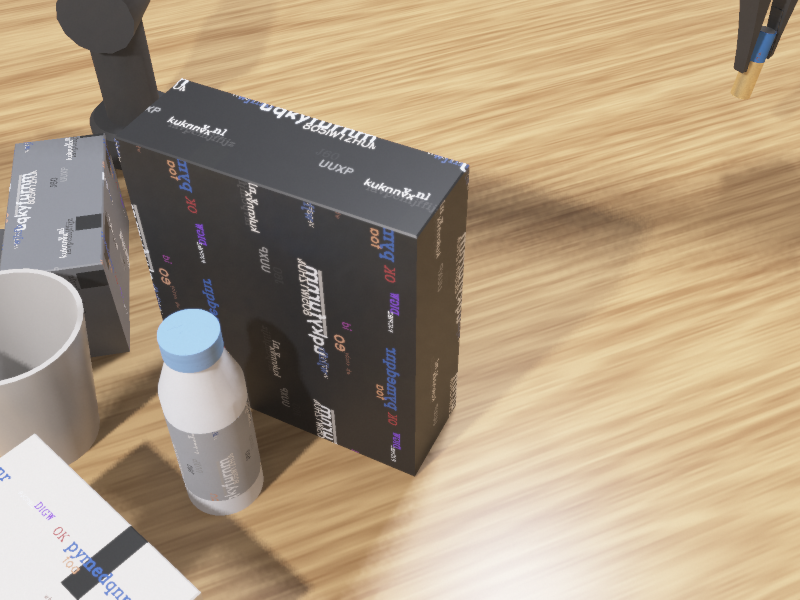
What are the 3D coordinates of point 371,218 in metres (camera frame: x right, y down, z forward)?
(-0.013, -0.036, 0.432)

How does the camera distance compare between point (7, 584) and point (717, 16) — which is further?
point (717, 16)

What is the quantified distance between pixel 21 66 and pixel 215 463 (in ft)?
1.693

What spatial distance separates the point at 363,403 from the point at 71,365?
15.7 centimetres

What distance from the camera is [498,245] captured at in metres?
0.693

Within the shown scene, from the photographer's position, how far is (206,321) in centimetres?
46.8

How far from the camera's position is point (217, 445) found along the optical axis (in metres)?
0.495

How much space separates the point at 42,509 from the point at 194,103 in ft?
0.695

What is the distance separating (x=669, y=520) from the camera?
0.538 meters

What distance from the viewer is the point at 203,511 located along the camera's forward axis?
54.3cm

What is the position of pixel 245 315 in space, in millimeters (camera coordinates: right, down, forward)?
(-84, 8, 527)

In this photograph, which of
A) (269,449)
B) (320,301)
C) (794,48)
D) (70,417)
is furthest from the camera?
(794,48)

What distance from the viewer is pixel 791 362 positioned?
0.616 metres

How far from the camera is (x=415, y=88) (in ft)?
2.724

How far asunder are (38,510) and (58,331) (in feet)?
0.461

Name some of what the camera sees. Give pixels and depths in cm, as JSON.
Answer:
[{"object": "battery", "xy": [754, 65], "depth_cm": 67.8}, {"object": "bottle", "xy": [208, 414], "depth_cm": 47.7}]

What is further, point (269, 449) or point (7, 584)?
point (269, 449)

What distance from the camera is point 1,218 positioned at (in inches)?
28.23
